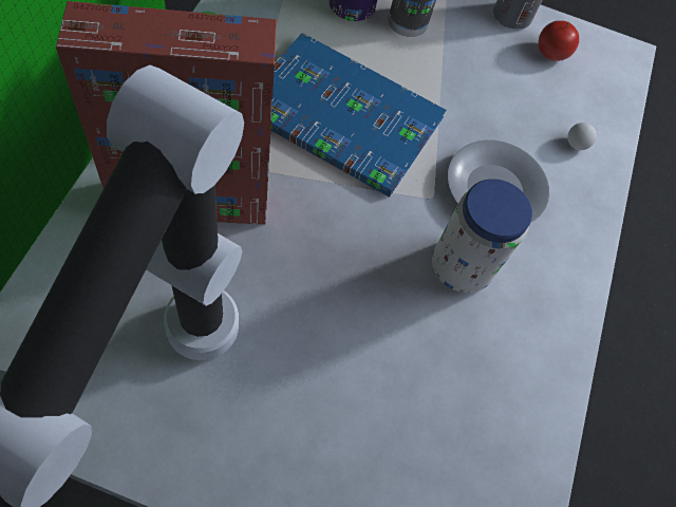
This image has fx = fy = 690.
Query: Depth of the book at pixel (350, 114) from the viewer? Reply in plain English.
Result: From the lens, the book at pixel (350, 114) is about 38 inches away.
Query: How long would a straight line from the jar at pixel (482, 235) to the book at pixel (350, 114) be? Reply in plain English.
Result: The straight-line distance between the jar at pixel (482, 235) and the book at pixel (350, 114) is 12 inches.
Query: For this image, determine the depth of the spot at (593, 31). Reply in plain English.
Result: The distance from the camera to the spot at (593, 31) is 45 inches.
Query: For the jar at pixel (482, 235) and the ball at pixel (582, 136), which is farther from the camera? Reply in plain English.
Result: Given the jar at pixel (482, 235) and the ball at pixel (582, 136), the farther one from the lens is the ball.
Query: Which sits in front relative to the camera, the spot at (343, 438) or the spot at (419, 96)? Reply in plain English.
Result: Of the spot at (419, 96) and the spot at (343, 438), the one nearer the lens is the spot at (343, 438).
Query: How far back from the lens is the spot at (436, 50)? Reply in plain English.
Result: The spot at (436, 50) lies at roughly 42 inches from the camera.
